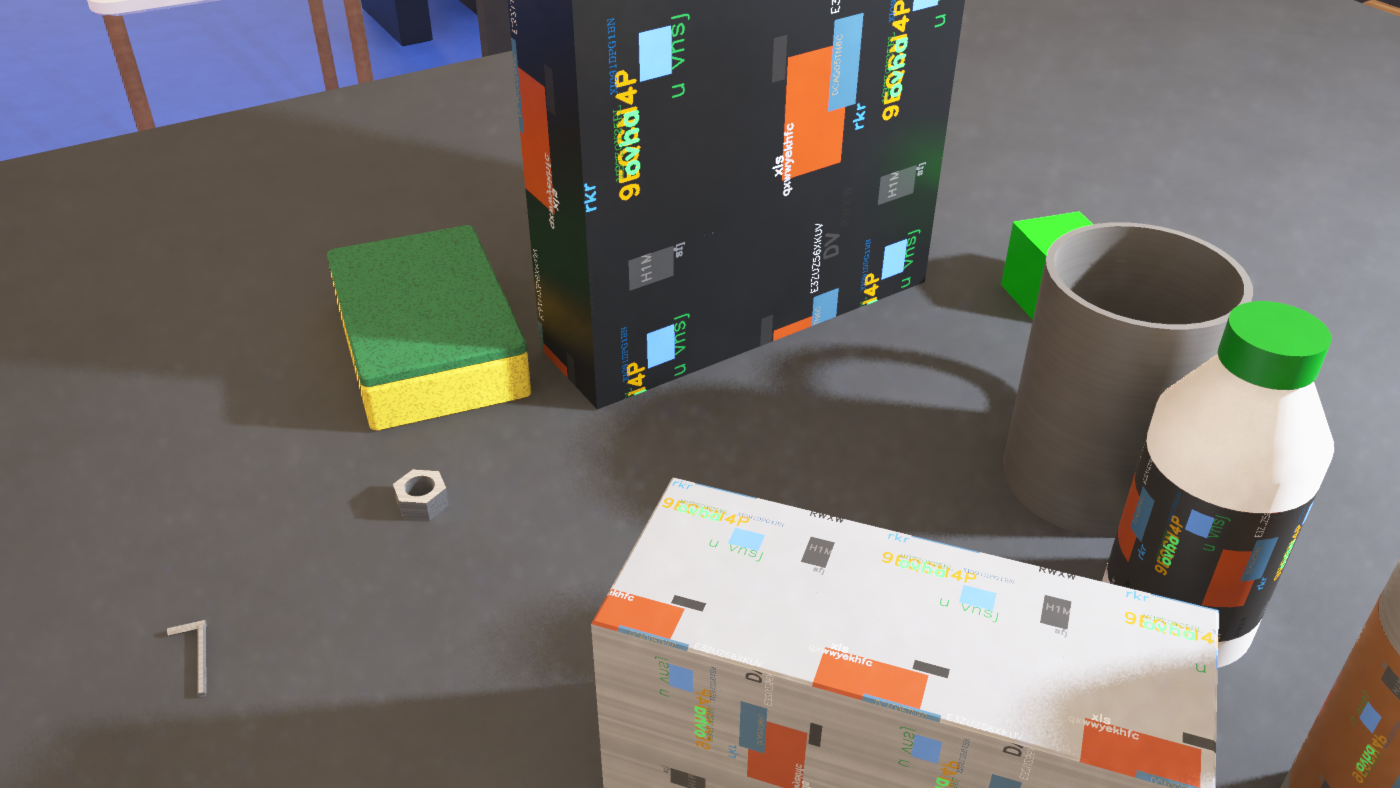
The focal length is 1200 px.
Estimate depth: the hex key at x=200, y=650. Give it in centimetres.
43.4
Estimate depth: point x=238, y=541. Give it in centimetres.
48.1
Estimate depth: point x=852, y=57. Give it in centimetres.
52.0
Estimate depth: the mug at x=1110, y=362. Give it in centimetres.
43.7
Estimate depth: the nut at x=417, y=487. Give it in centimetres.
50.0
